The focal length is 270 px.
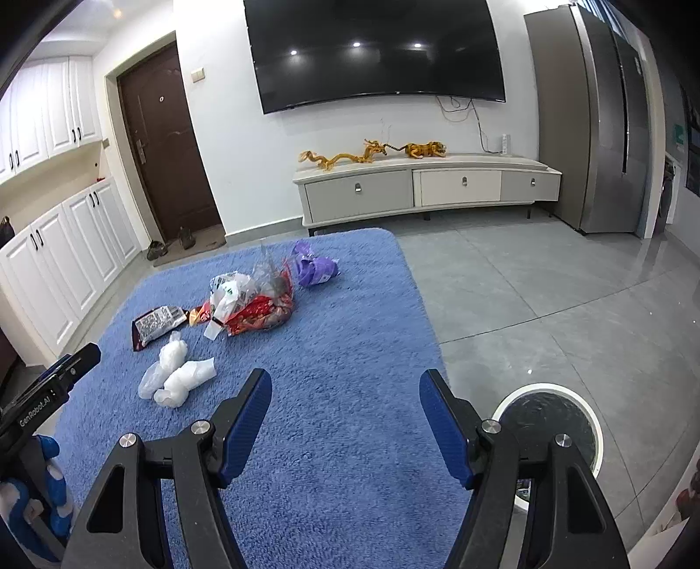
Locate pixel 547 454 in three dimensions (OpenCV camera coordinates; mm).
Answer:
(63, 46, 56)

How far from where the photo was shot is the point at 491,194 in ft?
4.62

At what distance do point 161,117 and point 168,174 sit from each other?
0.58 meters

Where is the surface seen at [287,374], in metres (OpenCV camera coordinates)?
(-0.059, 0.070, 0.259)

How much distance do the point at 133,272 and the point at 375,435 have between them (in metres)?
2.59

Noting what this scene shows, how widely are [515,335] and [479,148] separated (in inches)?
54.93

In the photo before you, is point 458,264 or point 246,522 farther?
point 458,264

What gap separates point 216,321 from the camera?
290 mm

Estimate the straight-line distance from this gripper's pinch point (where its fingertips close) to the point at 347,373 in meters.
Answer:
0.12

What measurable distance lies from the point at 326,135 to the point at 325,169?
269 mm

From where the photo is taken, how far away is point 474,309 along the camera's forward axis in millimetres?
947

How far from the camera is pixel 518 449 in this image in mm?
59

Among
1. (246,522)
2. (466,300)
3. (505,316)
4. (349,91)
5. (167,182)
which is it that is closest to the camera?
(246,522)

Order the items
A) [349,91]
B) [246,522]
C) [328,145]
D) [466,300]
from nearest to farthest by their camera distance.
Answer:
[246,522], [466,300], [349,91], [328,145]

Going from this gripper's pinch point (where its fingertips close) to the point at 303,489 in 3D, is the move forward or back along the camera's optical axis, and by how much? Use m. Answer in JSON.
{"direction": "forward", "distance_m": 0.040}

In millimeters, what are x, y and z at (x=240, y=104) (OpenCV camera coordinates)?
(-627, -1197, 1185)

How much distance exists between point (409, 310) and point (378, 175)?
4.039 feet

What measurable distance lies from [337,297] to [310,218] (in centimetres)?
119.6

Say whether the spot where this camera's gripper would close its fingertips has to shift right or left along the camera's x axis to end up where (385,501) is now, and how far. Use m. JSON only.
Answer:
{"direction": "right", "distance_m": 0.027}

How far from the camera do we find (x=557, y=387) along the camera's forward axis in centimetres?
37.3

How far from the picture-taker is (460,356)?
795 millimetres

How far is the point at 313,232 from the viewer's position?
4.938ft

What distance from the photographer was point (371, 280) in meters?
0.36

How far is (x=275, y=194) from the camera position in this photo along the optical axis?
5.209 ft

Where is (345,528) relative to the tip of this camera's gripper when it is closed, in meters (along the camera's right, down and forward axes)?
(-0.001, 0.121, 0.012)

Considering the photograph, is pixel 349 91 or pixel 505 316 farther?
pixel 349 91

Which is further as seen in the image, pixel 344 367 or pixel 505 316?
pixel 505 316
